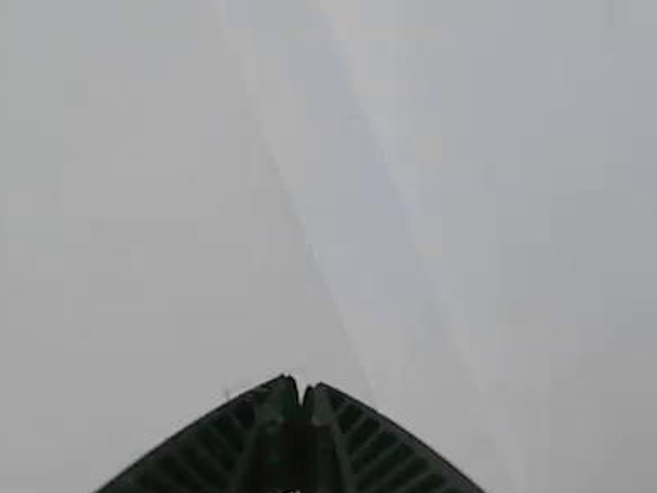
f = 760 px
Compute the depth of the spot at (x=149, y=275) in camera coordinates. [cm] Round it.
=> 47 cm.
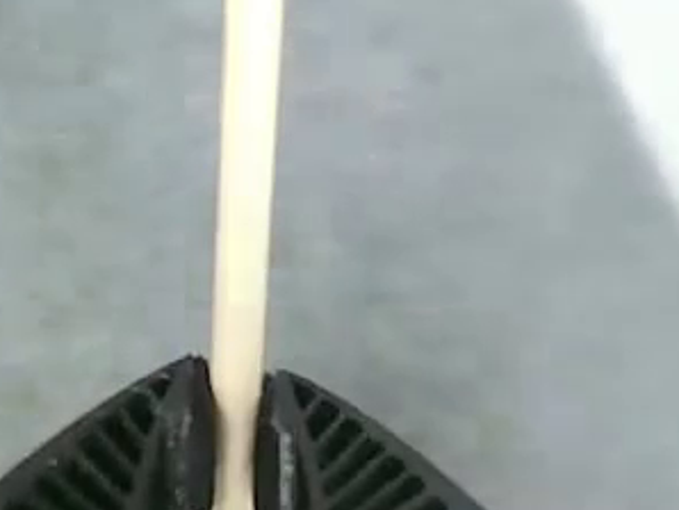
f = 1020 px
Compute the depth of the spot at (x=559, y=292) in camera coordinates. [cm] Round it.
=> 44 cm.
